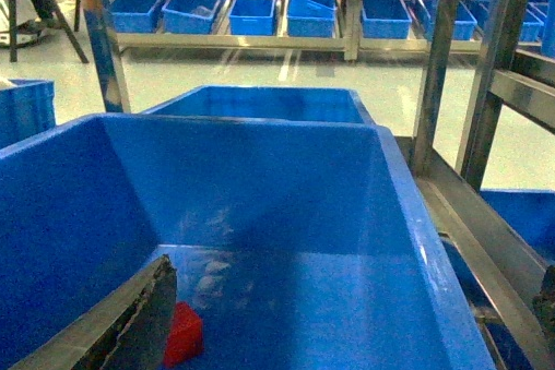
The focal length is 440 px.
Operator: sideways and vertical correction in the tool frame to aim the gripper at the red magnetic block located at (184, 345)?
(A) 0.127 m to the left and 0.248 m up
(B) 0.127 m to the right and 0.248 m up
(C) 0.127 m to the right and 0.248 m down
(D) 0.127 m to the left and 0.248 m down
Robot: D
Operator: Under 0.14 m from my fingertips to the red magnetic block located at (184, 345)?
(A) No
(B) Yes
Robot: A
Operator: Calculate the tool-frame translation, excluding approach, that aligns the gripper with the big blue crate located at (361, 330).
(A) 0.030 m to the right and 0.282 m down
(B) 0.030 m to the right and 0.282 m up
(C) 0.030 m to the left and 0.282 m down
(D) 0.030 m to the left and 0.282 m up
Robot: A
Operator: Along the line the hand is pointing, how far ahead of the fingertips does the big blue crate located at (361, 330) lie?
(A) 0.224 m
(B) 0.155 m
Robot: A
